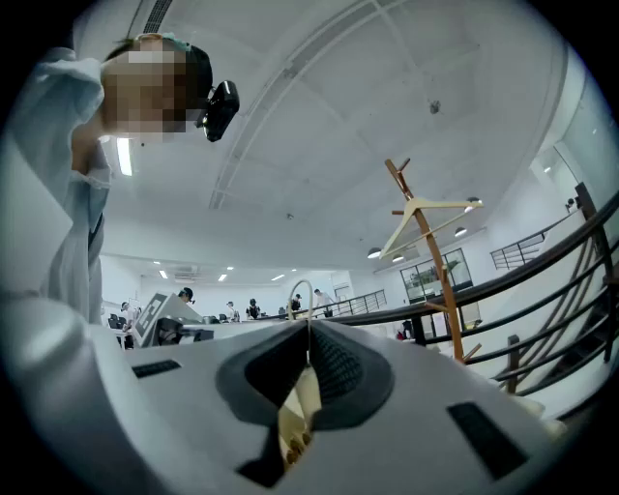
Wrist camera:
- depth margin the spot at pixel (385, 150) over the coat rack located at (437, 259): 209 cm
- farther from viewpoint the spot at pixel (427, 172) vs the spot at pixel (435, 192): The spot at pixel (435, 192)
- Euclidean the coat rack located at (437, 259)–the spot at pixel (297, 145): 267 cm
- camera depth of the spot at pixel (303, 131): 201 cm
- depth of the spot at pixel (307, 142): 222 cm
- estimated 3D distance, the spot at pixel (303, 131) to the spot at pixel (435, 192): 435 cm
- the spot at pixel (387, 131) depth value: 210 cm
